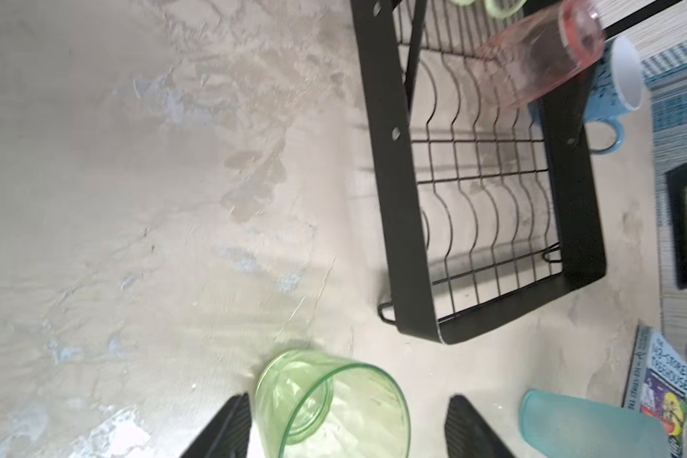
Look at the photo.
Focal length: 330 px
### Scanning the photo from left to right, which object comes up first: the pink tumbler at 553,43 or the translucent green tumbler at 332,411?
the translucent green tumbler

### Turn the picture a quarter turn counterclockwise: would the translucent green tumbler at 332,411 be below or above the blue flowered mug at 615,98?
below

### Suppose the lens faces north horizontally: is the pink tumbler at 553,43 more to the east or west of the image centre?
east

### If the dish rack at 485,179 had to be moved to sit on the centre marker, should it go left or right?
left

